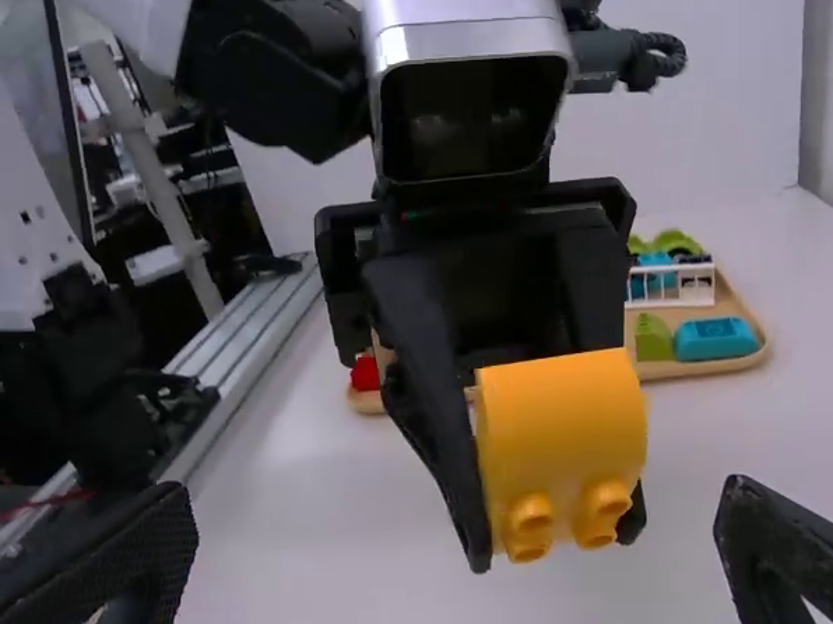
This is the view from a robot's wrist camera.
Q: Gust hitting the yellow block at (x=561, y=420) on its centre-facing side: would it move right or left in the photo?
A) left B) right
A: B
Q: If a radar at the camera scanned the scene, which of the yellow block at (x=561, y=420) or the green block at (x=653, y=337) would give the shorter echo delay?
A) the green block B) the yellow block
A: B
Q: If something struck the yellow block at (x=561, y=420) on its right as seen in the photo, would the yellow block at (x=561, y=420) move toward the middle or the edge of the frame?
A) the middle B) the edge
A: A
